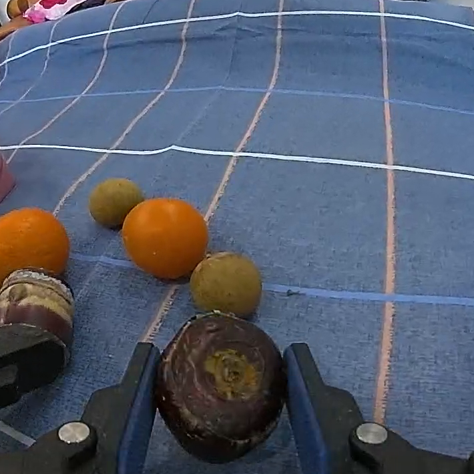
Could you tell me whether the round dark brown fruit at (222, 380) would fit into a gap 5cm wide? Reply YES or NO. YES
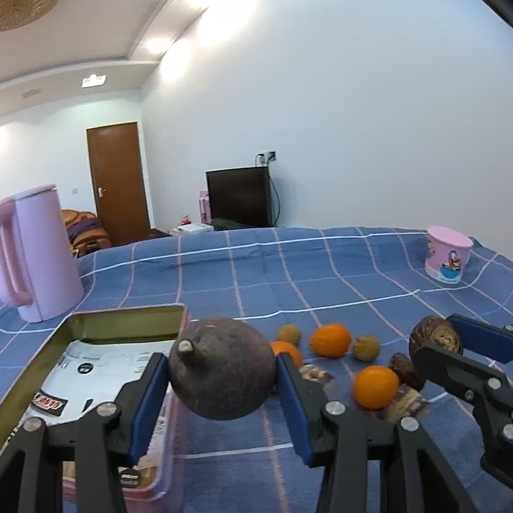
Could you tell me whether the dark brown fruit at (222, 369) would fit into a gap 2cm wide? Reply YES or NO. NO
